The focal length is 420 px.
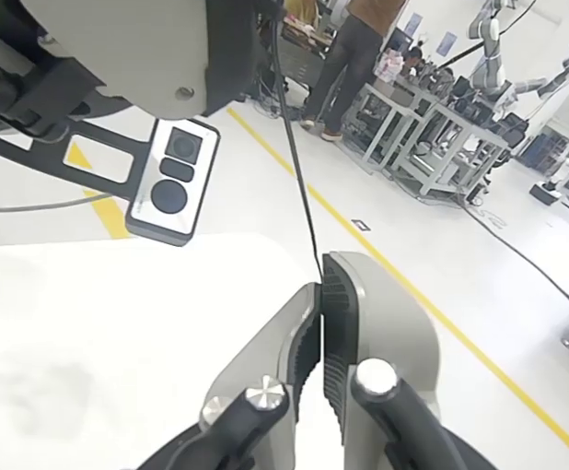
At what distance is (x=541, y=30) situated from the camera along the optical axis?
5.033 metres

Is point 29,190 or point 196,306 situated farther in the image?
point 29,190

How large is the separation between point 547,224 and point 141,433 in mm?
5934

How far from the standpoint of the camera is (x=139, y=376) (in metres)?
0.399

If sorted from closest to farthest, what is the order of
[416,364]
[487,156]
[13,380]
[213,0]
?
[416,364] < [213,0] < [13,380] < [487,156]

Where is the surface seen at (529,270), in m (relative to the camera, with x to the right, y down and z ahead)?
(2.361, 0.356, 3.706)

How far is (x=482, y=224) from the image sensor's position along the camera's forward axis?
4.173 m

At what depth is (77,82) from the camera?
0.432 ft

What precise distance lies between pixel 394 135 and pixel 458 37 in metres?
1.511

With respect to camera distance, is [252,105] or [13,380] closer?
[13,380]

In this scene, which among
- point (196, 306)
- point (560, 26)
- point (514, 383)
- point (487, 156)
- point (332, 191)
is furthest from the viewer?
point (560, 26)

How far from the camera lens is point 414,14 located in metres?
4.854

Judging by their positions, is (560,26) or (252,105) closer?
(252,105)

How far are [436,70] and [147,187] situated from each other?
4.183 metres

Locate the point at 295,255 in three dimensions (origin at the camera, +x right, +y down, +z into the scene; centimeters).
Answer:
(6.6, 12.2, 207.3)

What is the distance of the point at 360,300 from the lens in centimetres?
10.0

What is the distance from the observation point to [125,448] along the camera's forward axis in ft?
1.101

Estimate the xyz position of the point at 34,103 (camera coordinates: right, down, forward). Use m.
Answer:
(-0.072, -0.037, 0.133)

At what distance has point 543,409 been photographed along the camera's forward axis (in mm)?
1927

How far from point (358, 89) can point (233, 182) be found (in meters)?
1.836

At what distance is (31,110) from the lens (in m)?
0.135

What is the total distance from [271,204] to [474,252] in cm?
199.4

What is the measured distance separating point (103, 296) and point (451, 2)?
5.161 m
